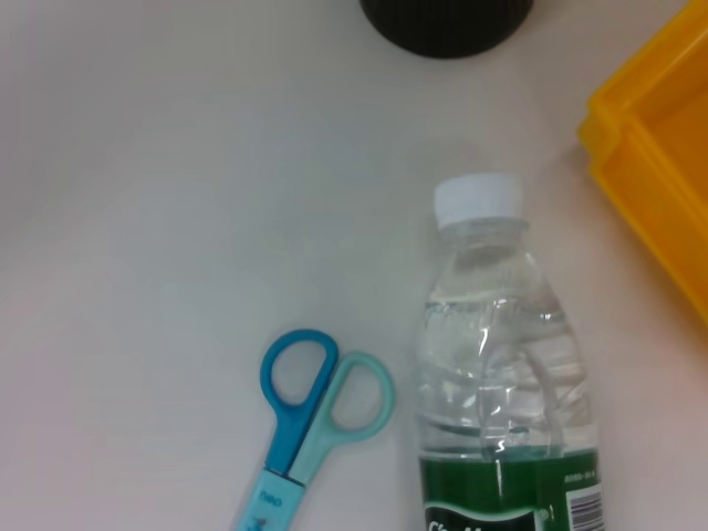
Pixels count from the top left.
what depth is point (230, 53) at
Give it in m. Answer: 0.288
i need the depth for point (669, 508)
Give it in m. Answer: 0.252
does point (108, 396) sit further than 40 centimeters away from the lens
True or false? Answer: false
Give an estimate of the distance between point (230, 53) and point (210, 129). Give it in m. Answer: 0.035
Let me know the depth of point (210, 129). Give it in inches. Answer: 11.1
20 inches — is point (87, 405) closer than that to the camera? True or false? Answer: true
